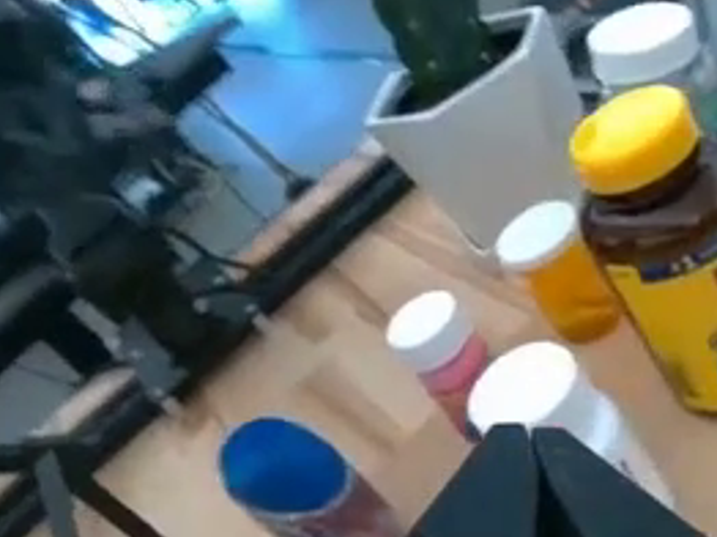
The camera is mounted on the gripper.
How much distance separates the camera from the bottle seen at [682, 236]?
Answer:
333 millimetres or so.
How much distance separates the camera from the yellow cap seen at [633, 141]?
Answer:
329 millimetres or so.
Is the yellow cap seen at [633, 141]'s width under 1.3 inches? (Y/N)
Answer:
N
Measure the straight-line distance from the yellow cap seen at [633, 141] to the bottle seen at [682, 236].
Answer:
My estimate is 40 millimetres.
